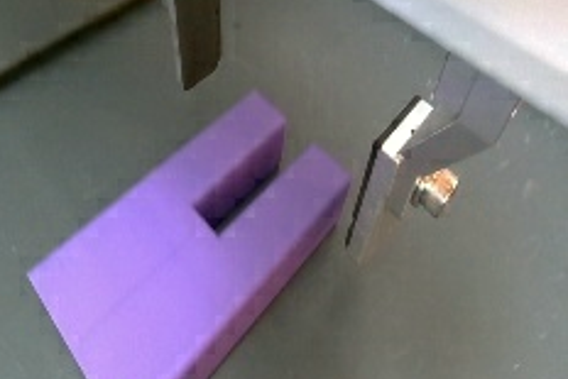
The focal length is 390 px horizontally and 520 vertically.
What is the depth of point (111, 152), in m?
0.170
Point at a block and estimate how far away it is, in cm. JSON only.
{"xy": [150, 297], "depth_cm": 11.6}
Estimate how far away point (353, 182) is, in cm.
16.9
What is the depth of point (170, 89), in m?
0.192
